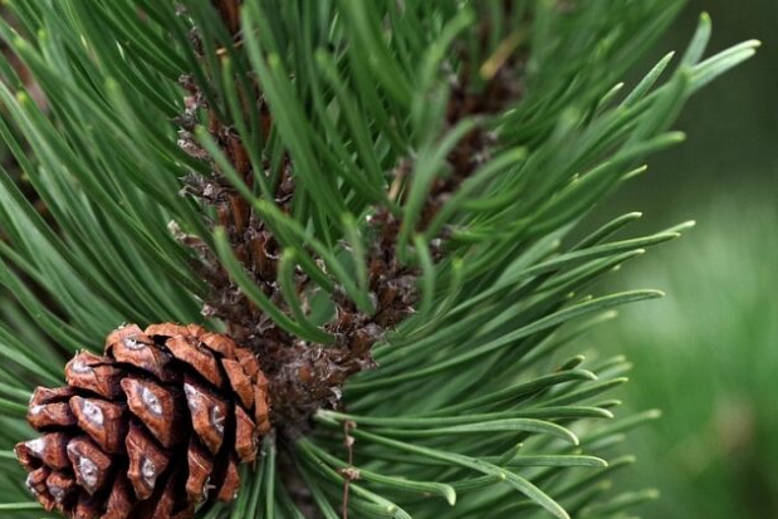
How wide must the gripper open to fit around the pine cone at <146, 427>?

Around 3 cm, I'd say.

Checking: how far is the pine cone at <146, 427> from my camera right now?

It's roughly 29 cm from the lens.

